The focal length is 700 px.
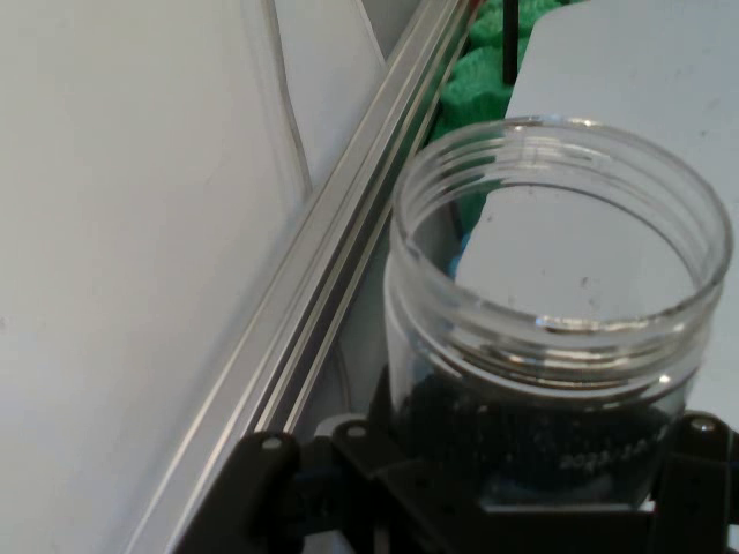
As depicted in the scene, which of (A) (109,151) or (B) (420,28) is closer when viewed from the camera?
(A) (109,151)

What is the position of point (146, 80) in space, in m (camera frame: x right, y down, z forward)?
(-0.167, -0.147, 0.526)

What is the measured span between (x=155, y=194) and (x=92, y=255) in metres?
0.075

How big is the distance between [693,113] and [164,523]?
476 mm

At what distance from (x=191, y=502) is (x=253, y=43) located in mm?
404

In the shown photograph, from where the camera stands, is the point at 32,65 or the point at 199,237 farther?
the point at 199,237

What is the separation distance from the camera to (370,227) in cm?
65.8

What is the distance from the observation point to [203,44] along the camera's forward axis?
0.583 metres

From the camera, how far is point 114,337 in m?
0.490

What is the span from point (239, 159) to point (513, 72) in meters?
0.323

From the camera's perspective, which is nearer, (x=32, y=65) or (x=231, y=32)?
(x=32, y=65)

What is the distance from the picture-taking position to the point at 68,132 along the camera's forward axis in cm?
46.5

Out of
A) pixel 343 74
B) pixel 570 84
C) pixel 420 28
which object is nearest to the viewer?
pixel 570 84

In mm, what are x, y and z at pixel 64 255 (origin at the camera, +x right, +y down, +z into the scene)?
(-198, -14, 458)

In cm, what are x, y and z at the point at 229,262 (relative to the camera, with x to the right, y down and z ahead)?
(-12.0, -1.2, 59.9)

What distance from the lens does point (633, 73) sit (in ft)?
1.973

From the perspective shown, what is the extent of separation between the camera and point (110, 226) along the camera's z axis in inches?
19.35

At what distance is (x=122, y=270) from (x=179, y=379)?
98 millimetres

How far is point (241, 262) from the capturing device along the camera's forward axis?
614 mm

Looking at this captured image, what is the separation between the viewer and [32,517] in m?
0.429

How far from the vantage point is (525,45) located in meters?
0.827

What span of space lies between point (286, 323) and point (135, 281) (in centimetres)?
11.7

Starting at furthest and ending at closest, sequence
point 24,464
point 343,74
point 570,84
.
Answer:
point 343,74, point 570,84, point 24,464
